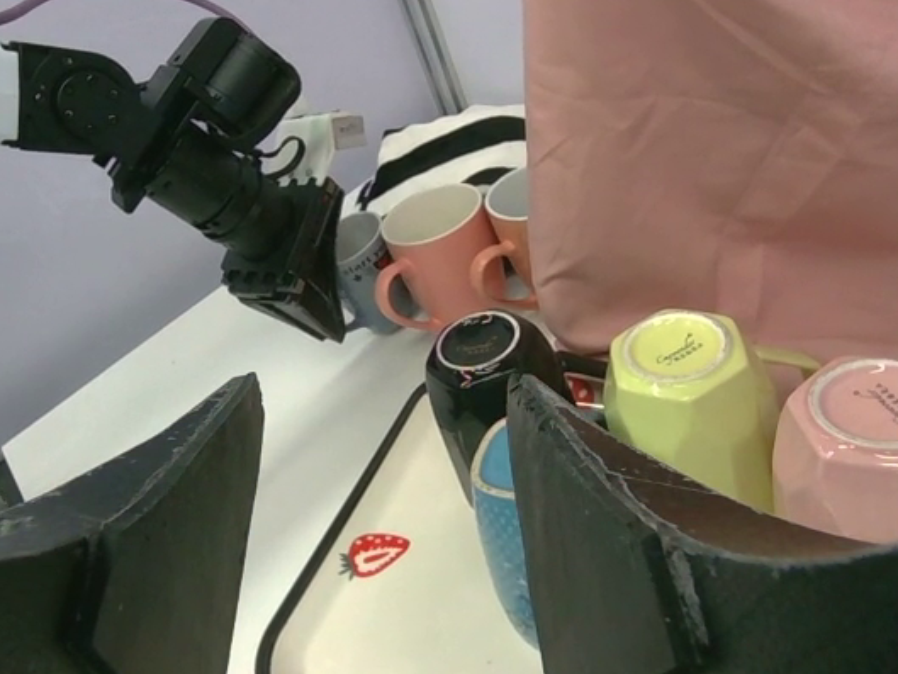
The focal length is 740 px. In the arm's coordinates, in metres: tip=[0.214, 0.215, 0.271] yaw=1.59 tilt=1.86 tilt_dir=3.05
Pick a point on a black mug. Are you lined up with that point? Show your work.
Black mug: pixel (486, 364)
Spot straight below the gripper: below the picture
Error right in the picture ~ -0.002 m
Error up in the picture ~ 0.183 m
Picture right, in the arm's axes = (cos(yaw), sin(yaw)) = (cos(1.59), sin(1.59)) = (-0.019, 1.000)
Picture up, in the arm's axes = (-sin(yaw), cos(yaw)) = (-1.000, -0.019)
Move = error right * picture right + error up * picture up = -0.002 * (-0.019, 1.000) + 0.183 * (-1.000, -0.019) = (-0.183, -0.005) m
Goal = tip + move = (0.214, 0.215) + (-0.183, -0.005) = (0.031, 0.210) m
Length of the move = sqrt((-0.183)**2 + (-0.005)**2) = 0.183 m
Lined up (within 0.02 m)? 0.183 >= 0.02, so no
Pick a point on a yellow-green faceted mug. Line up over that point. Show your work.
Yellow-green faceted mug: pixel (690, 398)
Spot straight below the gripper: below the picture
Error right in the picture ~ 0.081 m
Error up in the picture ~ 0.126 m
Picture right, in the arm's axes = (cos(yaw), sin(yaw)) = (cos(1.59), sin(1.59)) = (-0.019, 1.000)
Picture up, in the arm's axes = (-sin(yaw), cos(yaw)) = (-1.000, -0.019)
Move = error right * picture right + error up * picture up = 0.081 * (-0.019, 1.000) + 0.126 * (-1.000, -0.019) = (-0.128, 0.079) m
Goal = tip + move = (0.214, 0.215) + (-0.128, 0.079) = (0.086, 0.294) m
Length of the move = sqrt((-0.128)**2 + 0.079**2) = 0.150 m
Lined up before moving (within 0.02 m)? 0.150 >= 0.02, so no
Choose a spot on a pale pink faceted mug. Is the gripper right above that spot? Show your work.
Pale pink faceted mug: pixel (883, 440)
Spot straight below the gripper: below the picture
Error right in the picture ~ 0.135 m
Error up in the picture ~ 0.077 m
Picture right, in the arm's axes = (cos(yaw), sin(yaw)) = (cos(1.59), sin(1.59)) = (-0.019, 1.000)
Picture up, in the arm's axes = (-sin(yaw), cos(yaw)) = (-1.000, -0.019)
Move = error right * picture right + error up * picture up = 0.135 * (-0.019, 1.000) + 0.077 * (-1.000, -0.019) = (-0.080, 0.134) m
Goal = tip + move = (0.214, 0.215) + (-0.080, 0.134) = (0.134, 0.349) m
Length of the move = sqrt((-0.080)**2 + 0.134**2) = 0.156 m
Lined up (within 0.02 m)? 0.156 >= 0.02, so no
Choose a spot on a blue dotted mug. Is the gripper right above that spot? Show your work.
Blue dotted mug: pixel (499, 533)
Spot straight below the gripper: below the picture
Error right in the picture ~ -0.014 m
Error up in the picture ~ 0.102 m
Picture right, in the arm's axes = (cos(yaw), sin(yaw)) = (cos(1.59), sin(1.59)) = (-0.019, 1.000)
Picture up, in the arm's axes = (-sin(yaw), cos(yaw)) = (-1.000, -0.019)
Move = error right * picture right + error up * picture up = -0.014 * (-0.019, 1.000) + 0.102 * (-1.000, -0.019) = (-0.102, -0.016) m
Goal = tip + move = (0.214, 0.215) + (-0.102, -0.016) = (0.112, 0.199) m
Length of the move = sqrt((-0.102)**2 + (-0.016)**2) = 0.103 m
Lined up (within 0.02 m)? 0.103 >= 0.02, so no
